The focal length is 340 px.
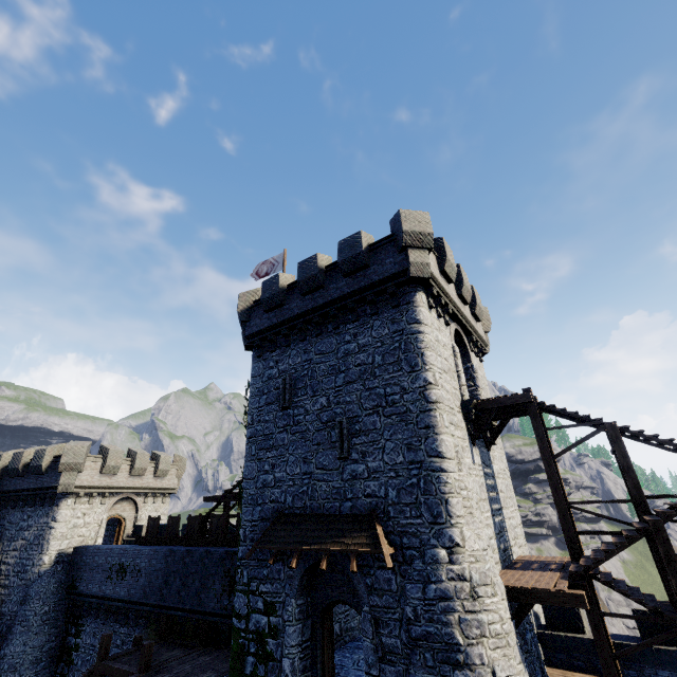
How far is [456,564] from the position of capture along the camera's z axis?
32.1ft

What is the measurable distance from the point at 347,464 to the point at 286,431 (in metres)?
3.64

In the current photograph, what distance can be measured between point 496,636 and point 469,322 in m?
12.9

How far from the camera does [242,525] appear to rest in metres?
14.9

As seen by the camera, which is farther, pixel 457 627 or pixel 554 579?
pixel 554 579

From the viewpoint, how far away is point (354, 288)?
14992 mm

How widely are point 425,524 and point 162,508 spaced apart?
97.3ft

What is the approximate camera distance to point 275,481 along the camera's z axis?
1459 cm

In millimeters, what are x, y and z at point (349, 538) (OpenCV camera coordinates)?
(372, 6718, 11344)

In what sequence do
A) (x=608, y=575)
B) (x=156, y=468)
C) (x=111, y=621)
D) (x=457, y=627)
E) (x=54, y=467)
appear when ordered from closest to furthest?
(x=457, y=627) → (x=608, y=575) → (x=111, y=621) → (x=54, y=467) → (x=156, y=468)

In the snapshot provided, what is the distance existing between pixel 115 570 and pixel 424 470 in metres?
21.7

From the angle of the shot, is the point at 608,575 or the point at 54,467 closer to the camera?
the point at 608,575

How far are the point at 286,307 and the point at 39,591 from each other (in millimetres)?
24363

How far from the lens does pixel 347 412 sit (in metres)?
13.7

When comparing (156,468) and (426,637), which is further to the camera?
(156,468)

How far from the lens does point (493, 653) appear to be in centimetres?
879

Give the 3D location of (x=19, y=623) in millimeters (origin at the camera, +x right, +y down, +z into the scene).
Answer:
(-19506, 17436, 20703)

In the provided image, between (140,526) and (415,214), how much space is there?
102 feet

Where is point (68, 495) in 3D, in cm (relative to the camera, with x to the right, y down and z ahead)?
(-1932, 1123, 2420)

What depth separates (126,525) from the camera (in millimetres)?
27891

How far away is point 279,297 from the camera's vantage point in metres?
17.3

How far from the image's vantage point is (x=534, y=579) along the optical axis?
10547 millimetres

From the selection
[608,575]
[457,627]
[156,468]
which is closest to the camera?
[457,627]
